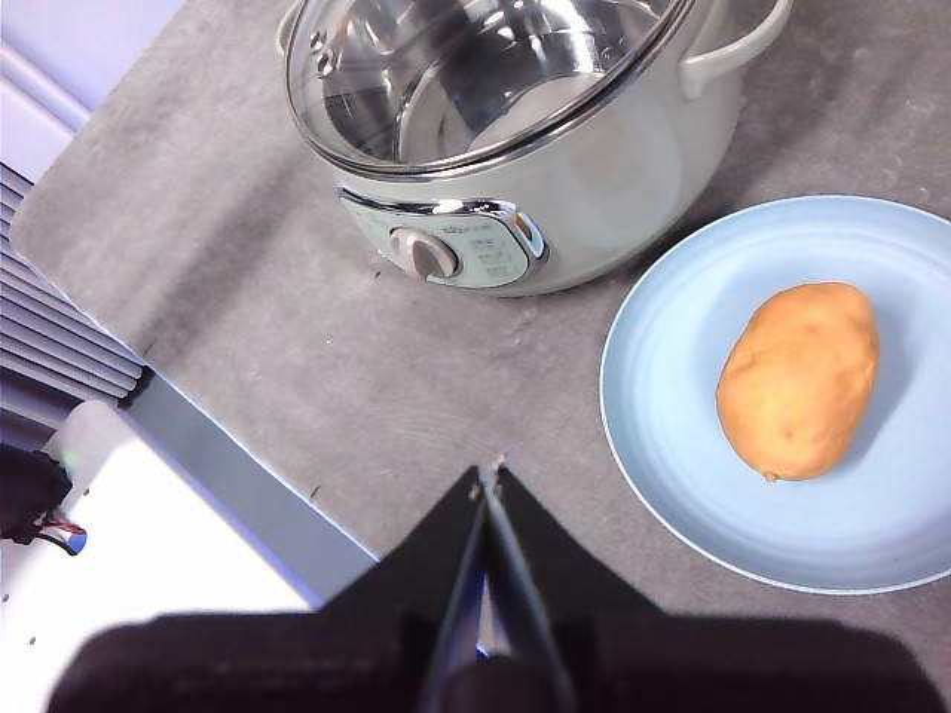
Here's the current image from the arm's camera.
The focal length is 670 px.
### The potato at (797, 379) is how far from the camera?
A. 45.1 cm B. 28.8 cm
B

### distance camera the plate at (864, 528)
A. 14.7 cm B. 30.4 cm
B

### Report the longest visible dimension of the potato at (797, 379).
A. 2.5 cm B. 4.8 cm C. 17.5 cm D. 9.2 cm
D

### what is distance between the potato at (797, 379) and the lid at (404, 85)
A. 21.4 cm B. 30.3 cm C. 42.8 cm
B

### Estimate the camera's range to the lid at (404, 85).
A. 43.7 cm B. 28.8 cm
A

